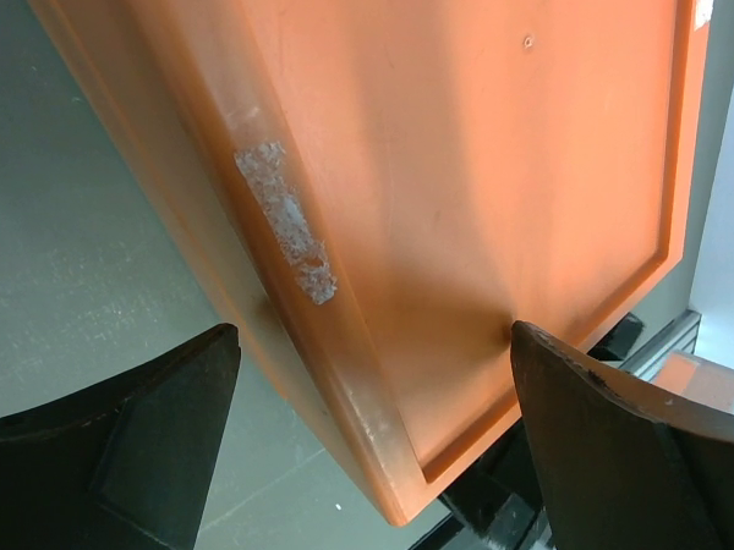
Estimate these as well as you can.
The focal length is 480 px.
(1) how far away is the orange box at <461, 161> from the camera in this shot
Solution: ~11.1cm
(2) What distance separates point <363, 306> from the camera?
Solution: ~10.8cm
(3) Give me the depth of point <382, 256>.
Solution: ~10.6cm
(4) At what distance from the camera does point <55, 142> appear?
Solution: ~18.2cm
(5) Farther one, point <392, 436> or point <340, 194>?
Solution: point <392, 436>
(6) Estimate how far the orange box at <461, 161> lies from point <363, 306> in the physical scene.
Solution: ~4.0cm
